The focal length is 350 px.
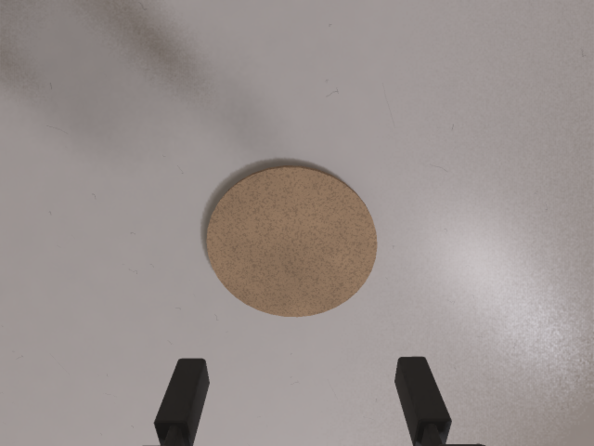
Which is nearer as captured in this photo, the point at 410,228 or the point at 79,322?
the point at 410,228

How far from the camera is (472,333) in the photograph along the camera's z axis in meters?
0.24

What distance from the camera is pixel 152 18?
0.550 ft

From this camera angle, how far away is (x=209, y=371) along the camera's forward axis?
268 mm

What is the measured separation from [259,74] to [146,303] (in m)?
0.17

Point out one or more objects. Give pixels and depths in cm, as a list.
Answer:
- coaster [291, 241]: 21.3 cm

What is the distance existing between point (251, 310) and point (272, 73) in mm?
152

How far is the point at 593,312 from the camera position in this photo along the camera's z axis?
233 millimetres

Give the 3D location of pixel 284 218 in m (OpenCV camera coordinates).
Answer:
(-0.007, -0.002, 0.206)

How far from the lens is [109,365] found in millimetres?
269

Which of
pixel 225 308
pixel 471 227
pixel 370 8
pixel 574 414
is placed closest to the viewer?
pixel 370 8

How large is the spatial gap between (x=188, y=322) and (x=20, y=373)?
151 millimetres

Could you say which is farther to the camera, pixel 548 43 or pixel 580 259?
pixel 580 259

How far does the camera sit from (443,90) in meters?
0.18

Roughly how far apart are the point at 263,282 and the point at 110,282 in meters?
0.10

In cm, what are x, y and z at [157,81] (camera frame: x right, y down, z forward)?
(-7.2, -7.3, 18.0)

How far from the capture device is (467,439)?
0.959ft

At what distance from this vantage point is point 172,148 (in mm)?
194
